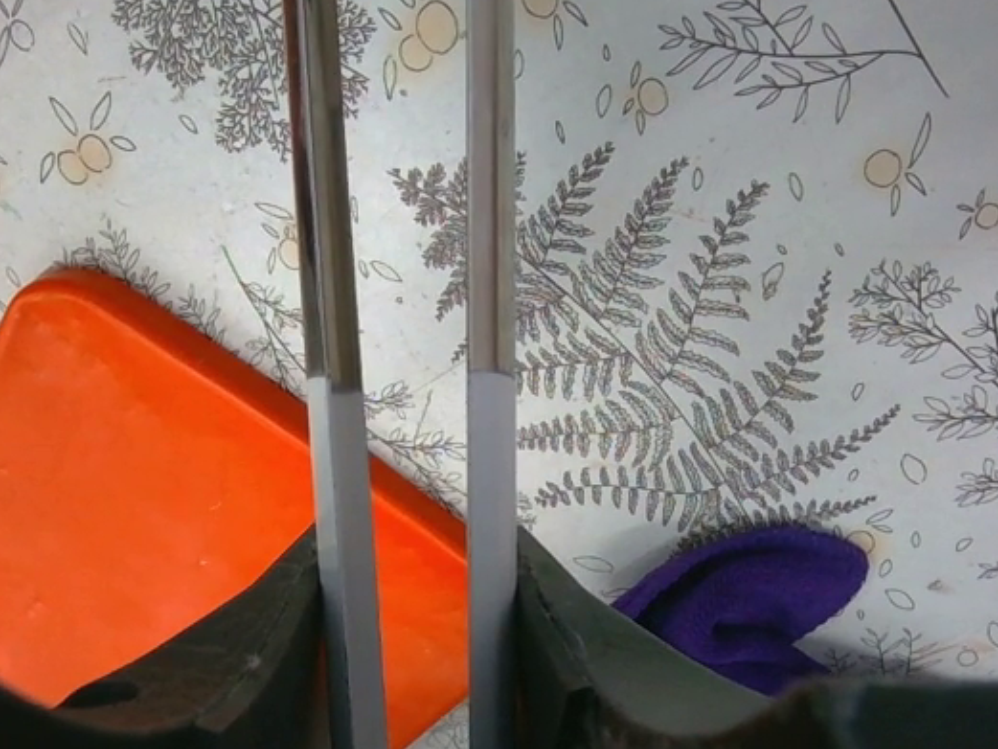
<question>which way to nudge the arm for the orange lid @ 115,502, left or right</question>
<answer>left</answer>
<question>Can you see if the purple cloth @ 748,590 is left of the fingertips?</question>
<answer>No.</answer>
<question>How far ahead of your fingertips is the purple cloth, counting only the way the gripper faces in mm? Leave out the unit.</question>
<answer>36</answer>
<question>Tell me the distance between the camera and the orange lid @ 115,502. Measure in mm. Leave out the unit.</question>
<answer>264</answer>
